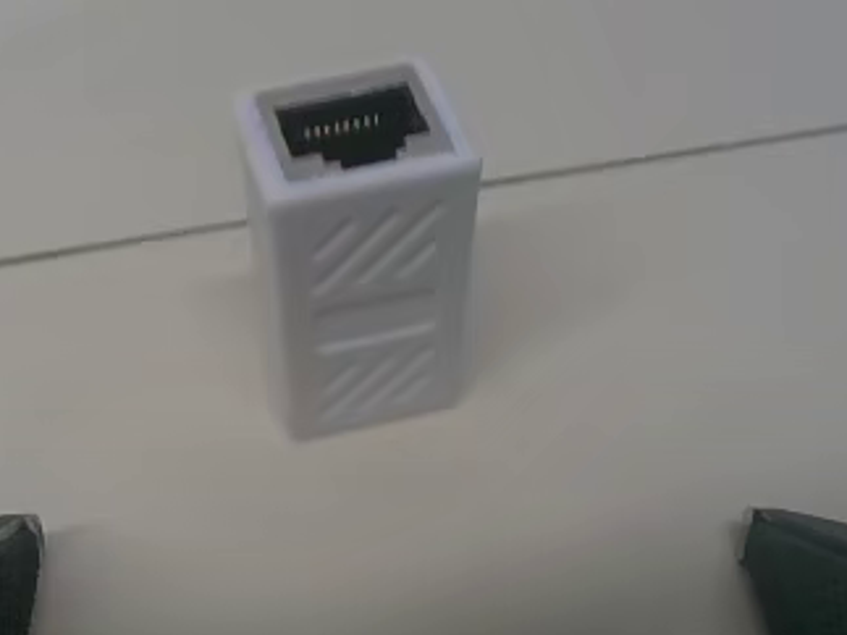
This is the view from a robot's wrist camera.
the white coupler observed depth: 10.0 centimetres
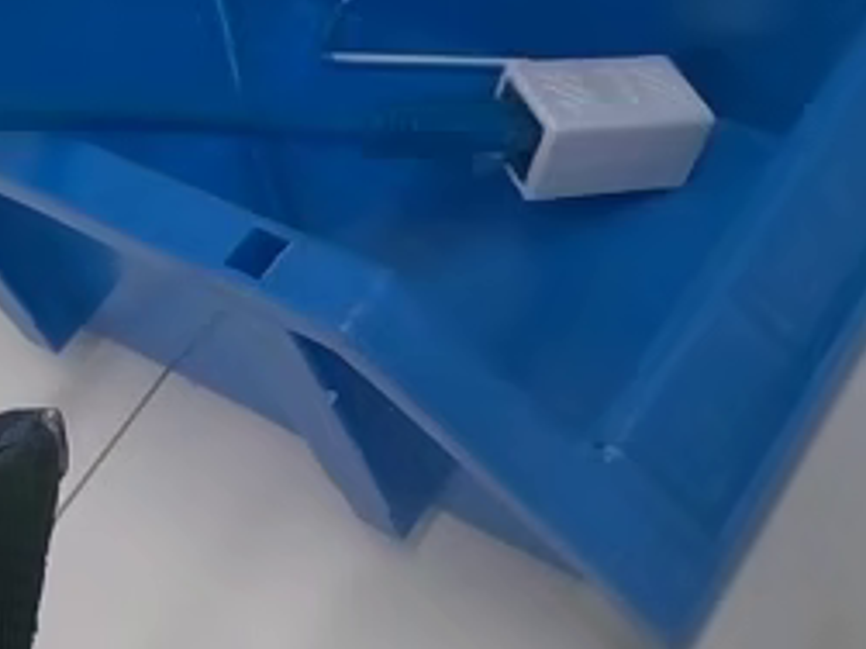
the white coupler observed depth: 24.9 centimetres
